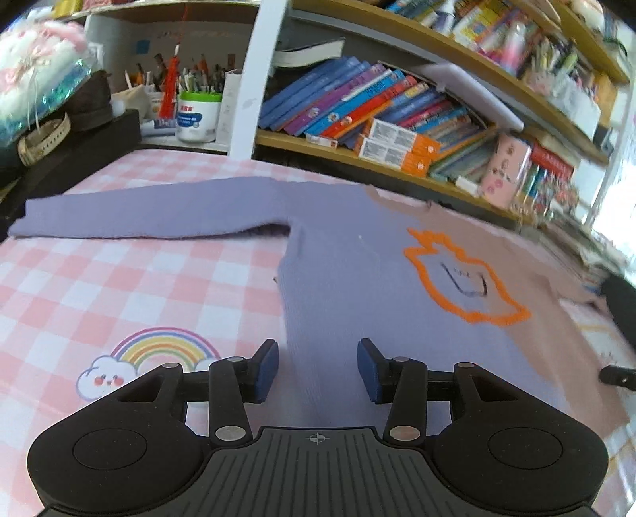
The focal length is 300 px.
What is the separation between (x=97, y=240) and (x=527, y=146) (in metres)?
0.740

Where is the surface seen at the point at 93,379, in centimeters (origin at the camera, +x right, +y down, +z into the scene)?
(-12.1, 5.6, 11.7)

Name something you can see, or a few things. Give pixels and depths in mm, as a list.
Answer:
- two-tone sweater (358,278): 243 mm
- pen holder (199,115): 463 mm
- checked cloth (119,286): 175 mm
- bookshelf (398,115): 520 mm

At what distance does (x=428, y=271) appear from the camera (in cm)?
28.7

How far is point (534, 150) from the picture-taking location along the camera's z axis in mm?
572

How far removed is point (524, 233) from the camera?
0.614 metres

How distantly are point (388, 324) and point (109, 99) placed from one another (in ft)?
1.657

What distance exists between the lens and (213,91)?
53.1 cm

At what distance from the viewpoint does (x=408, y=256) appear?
0.986ft

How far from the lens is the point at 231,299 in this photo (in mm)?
197

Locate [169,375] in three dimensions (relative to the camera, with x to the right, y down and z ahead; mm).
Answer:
(-47, 32, 82)

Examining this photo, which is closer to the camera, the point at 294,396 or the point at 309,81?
the point at 294,396

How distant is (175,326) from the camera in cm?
16.5

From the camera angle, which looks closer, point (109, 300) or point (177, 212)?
point (109, 300)

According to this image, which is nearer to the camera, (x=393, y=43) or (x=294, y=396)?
(x=294, y=396)

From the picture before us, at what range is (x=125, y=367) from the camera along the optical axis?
5.15 inches

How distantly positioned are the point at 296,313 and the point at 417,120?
51.6 centimetres

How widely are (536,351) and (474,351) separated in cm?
8.9
